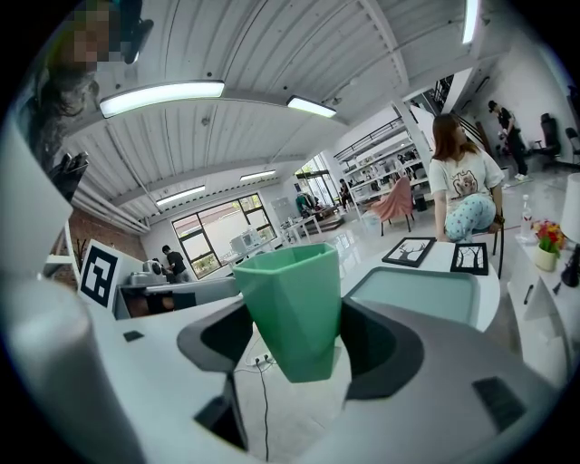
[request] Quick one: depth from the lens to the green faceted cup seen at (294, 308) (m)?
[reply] I'd estimate 0.058 m.
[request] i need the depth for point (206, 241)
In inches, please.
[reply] That's 163.3 in.
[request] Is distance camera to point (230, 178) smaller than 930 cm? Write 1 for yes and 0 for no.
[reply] 1
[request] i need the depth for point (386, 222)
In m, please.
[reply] Approximately 2.618 m.
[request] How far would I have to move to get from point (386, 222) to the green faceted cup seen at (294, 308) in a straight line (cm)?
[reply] My estimate is 325.8 cm.
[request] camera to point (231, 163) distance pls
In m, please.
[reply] It's about 3.004 m away.
